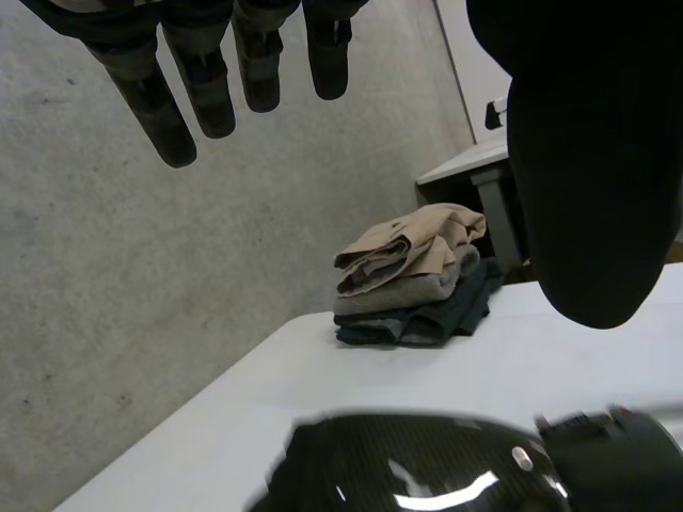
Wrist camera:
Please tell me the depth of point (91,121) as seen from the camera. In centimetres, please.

70.9

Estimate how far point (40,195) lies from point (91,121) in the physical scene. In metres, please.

0.163

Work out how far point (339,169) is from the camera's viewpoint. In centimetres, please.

128.2

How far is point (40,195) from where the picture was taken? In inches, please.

24.9

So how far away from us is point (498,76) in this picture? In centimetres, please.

216.1

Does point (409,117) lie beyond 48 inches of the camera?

yes

